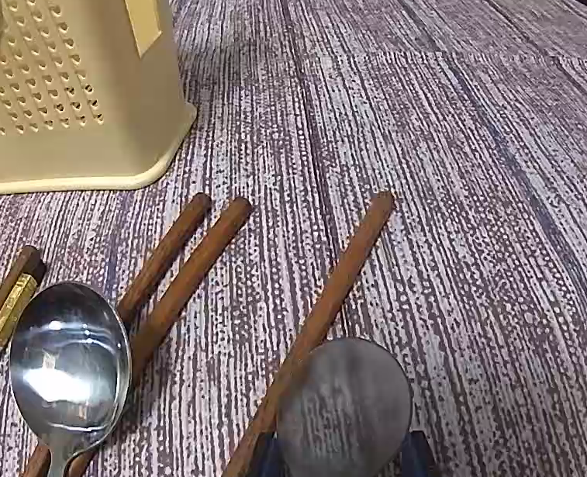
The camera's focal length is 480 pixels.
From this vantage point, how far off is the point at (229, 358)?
143 mm.
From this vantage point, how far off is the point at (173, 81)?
208 mm.
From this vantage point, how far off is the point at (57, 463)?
116 mm.
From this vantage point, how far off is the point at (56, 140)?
188 mm.
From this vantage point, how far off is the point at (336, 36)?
282 mm.
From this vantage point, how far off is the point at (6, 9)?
136 mm.
